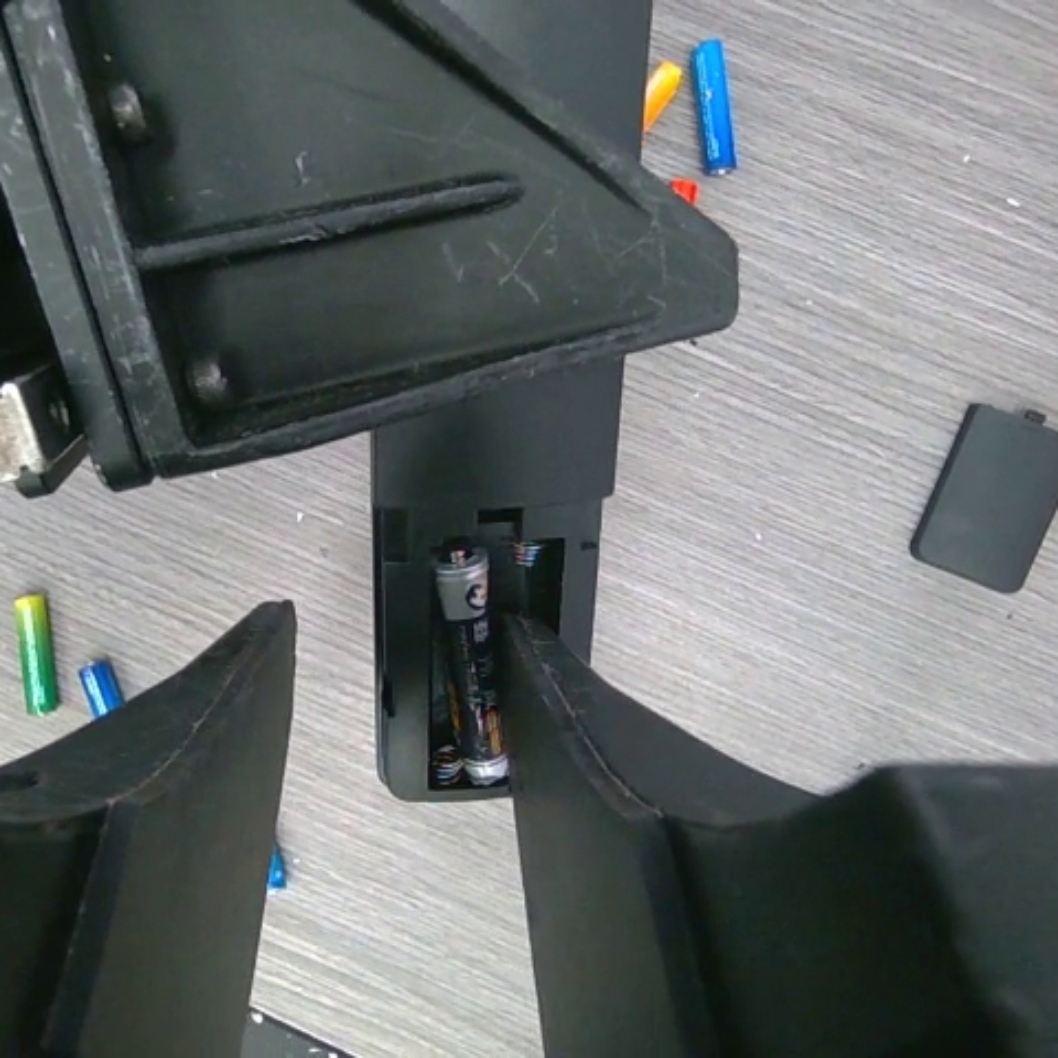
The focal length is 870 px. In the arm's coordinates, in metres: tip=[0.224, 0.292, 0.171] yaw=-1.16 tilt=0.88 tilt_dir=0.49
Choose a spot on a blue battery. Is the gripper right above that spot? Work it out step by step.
Blue battery: at (708, 60)
Spot straight below the gripper: (395, 632)
Offset right in the picture: about 0.087 m
Offset up in the picture: about 0.175 m
Picture right, in the arm's axes = (cos(yaw), sin(yaw)) = (cos(-1.16), sin(-1.16)) = (0.399, -0.917)
Picture up, in the arm's axes = (-sin(yaw), cos(yaw)) = (0.917, 0.399)
Move = offset right * picture right + offset up * picture up = 0.087 * (0.399, -0.917) + 0.175 * (0.917, 0.399) = (0.195, -0.010) m
Target = tip + move = (0.224, 0.292) + (0.195, -0.010) = (0.419, 0.282) m
Distance to move = sqrt(0.195^2 + (-0.010)^2) = 0.195 m
Lined up (within 0.02 m)? 0.195 >= 0.02, so no
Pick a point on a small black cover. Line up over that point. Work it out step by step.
Small black cover: at (1008, 472)
Spot straight below the gripper: (395, 632)
Offset right in the picture: about 0.188 m
Offset up in the picture: about 0.039 m
Picture right, in the arm's axes = (cos(yaw), sin(yaw)) = (cos(-1.16), sin(-1.16)) = (0.399, -0.917)
Picture up, in the arm's axes = (-sin(yaw), cos(yaw)) = (0.917, 0.399)
Move = offset right * picture right + offset up * picture up = 0.188 * (0.399, -0.917) + 0.039 * (0.917, 0.399) = (0.111, -0.157) m
Target = tip + move = (0.224, 0.292) + (0.111, -0.157) = (0.335, 0.135) m
Distance to move = sqrt(0.111^2 + (-0.157)^2) = 0.192 m
Already lined up (within 0.02 m)? 0.192 >= 0.02, so no
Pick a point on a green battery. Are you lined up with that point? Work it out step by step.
Green battery: at (34, 611)
Spot straight below the gripper: (395, 632)
Offset right in the picture: about -0.146 m
Offset up in the picture: about -0.013 m, ignoring height (the point only appears above the landing spot because of the viewpoint)
Picture right, in the arm's axes = (cos(yaw), sin(yaw)) = (cos(-1.16), sin(-1.16)) = (0.399, -0.917)
Picture up, in the arm's axes = (-sin(yaw), cos(yaw)) = (0.917, 0.399)
Move = offset right * picture right + offset up * picture up = -0.146 * (0.399, -0.917) + (-0.013) * (0.917, 0.399) = (-0.070, 0.129) m
Target = tip + move = (0.224, 0.292) + (-0.070, 0.129) = (0.154, 0.421) m
Distance to move = sqrt((-0.070)^2 + 0.129^2) = 0.147 m
Lined up (within 0.02 m)? 0.147 >= 0.02, so no
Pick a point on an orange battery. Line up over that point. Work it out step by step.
Orange battery: at (664, 82)
Spot straight below the gripper: (395, 632)
Offset right in the picture: about 0.072 m
Offset up in the picture: about 0.168 m
Picture right, in the arm's axes = (cos(yaw), sin(yaw)) = (cos(-1.16), sin(-1.16)) = (0.399, -0.917)
Picture up, in the arm's axes = (-sin(yaw), cos(yaw)) = (0.917, 0.399)
Move = offset right * picture right + offset up * picture up = 0.072 * (0.399, -0.917) + 0.168 * (0.917, 0.399) = (0.183, 0.001) m
Target = tip + move = (0.224, 0.292) + (0.183, 0.001) = (0.407, 0.293) m
Distance to move = sqrt(0.183^2 + 0.001^2) = 0.183 m
Already lined up (within 0.02 m)? 0.183 >= 0.02, so no
